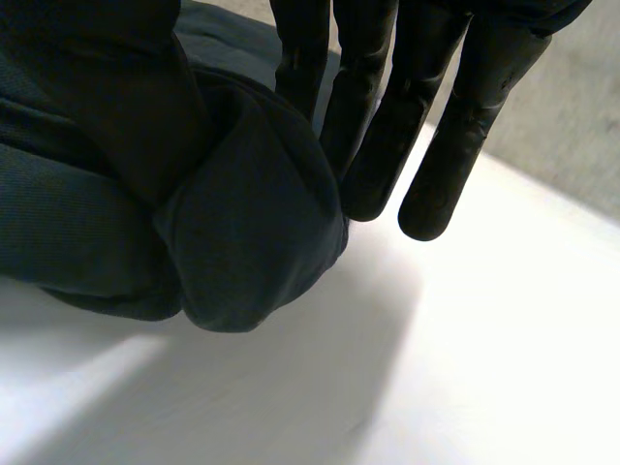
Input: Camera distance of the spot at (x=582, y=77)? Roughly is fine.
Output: 50 cm
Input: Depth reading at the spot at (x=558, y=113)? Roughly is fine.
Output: 52 cm
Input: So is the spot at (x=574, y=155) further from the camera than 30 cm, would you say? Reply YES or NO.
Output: YES
